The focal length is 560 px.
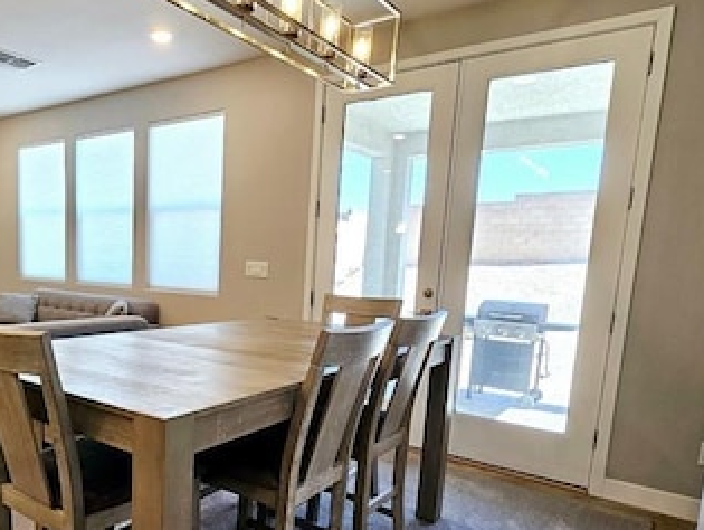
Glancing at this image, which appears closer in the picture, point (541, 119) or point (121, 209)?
point (541, 119)

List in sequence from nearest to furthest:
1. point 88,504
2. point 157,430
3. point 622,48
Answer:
1. point 157,430
2. point 88,504
3. point 622,48

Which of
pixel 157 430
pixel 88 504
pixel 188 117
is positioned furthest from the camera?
pixel 188 117

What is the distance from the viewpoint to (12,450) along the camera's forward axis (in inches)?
51.0

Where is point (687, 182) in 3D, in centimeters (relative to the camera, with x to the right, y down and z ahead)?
(153, -35, 319)

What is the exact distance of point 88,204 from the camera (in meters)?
5.38

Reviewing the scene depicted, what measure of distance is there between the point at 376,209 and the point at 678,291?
5.59 ft

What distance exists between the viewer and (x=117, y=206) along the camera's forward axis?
5.20 m

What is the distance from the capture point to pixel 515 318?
11.6 ft

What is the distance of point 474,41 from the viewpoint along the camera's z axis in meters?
3.69

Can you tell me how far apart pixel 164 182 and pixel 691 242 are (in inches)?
147

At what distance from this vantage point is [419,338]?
2.14 metres

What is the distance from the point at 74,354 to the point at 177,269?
124 inches

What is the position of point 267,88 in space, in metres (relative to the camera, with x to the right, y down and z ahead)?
(-0.70, -1.29, 4.34)

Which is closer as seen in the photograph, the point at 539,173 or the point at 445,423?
the point at 445,423

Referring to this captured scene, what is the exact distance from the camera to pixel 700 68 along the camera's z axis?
320cm

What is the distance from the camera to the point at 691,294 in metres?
3.16

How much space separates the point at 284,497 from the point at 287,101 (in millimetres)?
3291

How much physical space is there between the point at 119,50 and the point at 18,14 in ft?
2.60

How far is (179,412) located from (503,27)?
3.17m

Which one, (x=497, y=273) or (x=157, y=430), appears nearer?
(x=157, y=430)

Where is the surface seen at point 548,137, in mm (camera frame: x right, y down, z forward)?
(995, -655, 3488)

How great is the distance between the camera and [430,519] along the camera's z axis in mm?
2700
